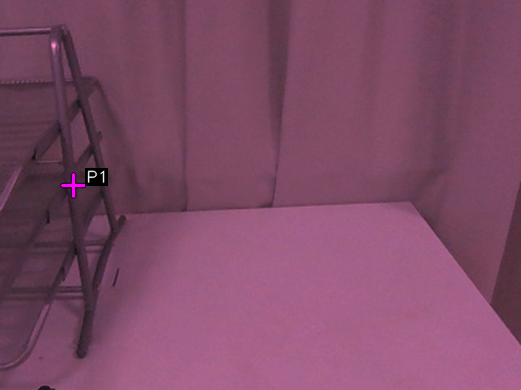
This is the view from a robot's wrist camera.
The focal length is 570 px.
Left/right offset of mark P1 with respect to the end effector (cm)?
14.0cm to the left, approximately.

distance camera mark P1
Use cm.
I'd estimate 50.3cm.

